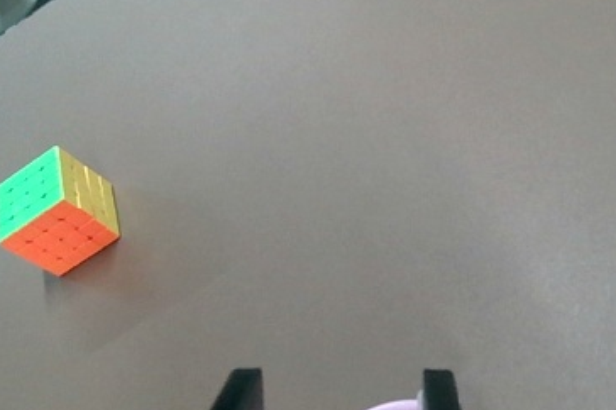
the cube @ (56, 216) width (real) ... 0.090 meters
